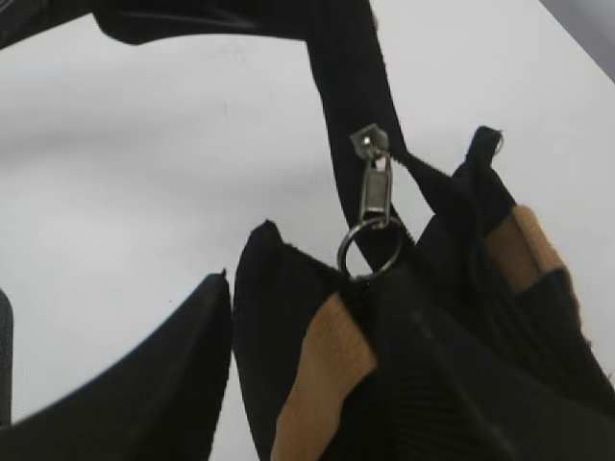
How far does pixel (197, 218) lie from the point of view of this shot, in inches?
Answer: about 15.5 in
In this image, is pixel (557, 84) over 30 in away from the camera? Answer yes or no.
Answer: no
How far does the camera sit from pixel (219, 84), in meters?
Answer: about 0.474 m
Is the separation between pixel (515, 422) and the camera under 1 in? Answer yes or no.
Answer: no
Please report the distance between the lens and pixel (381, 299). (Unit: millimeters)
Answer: about 112 mm
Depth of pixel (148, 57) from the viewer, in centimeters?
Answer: about 50.3 cm
